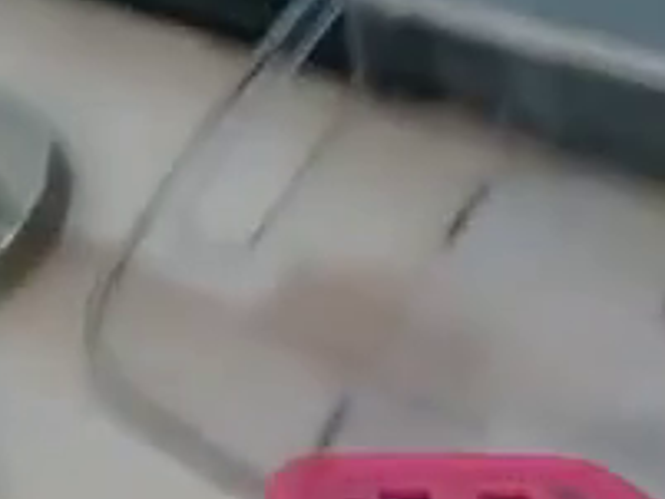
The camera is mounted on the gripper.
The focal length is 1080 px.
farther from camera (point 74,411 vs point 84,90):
point 84,90
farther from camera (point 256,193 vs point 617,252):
point 256,193
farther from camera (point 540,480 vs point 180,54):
point 180,54
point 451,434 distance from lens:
30.9 cm
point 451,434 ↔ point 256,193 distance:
12.1 cm
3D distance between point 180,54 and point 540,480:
36.4 cm
